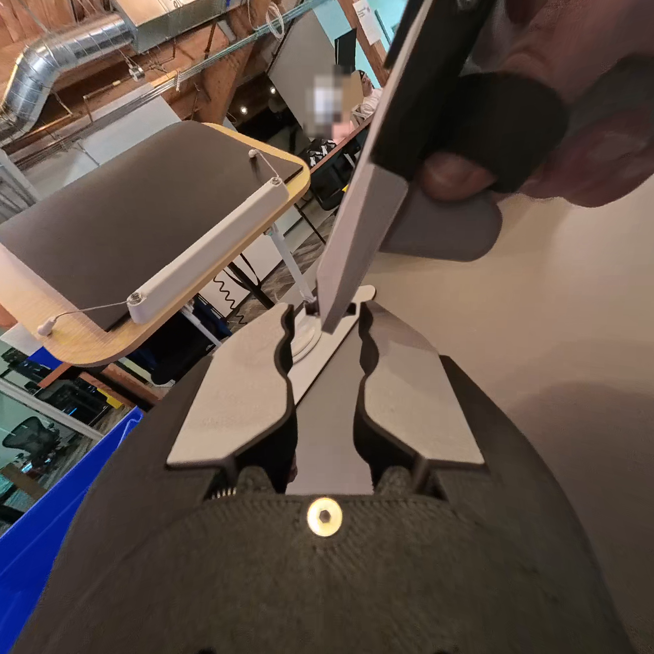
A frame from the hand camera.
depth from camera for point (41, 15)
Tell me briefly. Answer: Depth: 2.657m.
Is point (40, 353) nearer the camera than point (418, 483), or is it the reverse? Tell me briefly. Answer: Should be point (418, 483).
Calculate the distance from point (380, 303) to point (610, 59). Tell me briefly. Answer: I get 0.268m.
